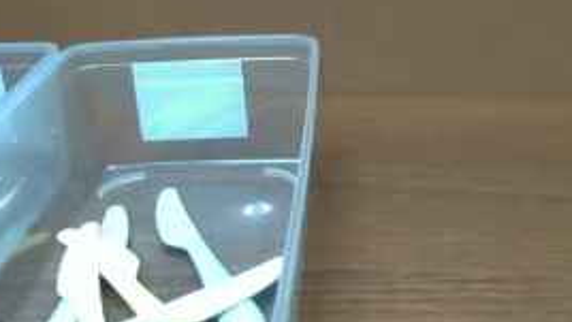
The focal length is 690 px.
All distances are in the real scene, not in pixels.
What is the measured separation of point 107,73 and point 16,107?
95mm

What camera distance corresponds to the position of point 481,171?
50.2cm

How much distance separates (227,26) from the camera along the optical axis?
638mm

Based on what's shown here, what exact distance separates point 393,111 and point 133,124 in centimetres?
22.1

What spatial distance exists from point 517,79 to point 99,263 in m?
0.386

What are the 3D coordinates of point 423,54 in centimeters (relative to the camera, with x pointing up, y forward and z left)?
(9.6, 61.0, -12.4)

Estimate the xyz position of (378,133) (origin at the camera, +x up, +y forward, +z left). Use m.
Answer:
(0.024, 0.568, -0.077)

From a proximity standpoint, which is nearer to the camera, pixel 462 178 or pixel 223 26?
pixel 462 178

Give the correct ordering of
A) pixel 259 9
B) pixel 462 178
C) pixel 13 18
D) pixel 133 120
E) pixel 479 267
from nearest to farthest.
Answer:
pixel 479 267 < pixel 462 178 < pixel 133 120 < pixel 259 9 < pixel 13 18

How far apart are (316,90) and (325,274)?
0.110m

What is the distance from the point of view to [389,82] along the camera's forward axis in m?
0.631

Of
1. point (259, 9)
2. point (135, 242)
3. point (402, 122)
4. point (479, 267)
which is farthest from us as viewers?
point (259, 9)

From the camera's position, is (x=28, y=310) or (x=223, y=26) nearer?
(x=28, y=310)

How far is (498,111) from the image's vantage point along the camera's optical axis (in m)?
0.585

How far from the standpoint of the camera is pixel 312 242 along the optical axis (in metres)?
0.446

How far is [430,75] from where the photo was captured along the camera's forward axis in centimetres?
62.0

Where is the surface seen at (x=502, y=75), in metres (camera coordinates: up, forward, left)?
(0.077, 0.605, -0.195)

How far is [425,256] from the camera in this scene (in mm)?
421

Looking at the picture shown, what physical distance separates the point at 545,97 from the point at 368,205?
0.763 ft

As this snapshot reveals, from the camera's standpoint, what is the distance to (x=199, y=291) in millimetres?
394

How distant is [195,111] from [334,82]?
0.549 feet

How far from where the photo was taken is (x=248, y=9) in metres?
0.624

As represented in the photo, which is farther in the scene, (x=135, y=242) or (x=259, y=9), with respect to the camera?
(x=259, y=9)
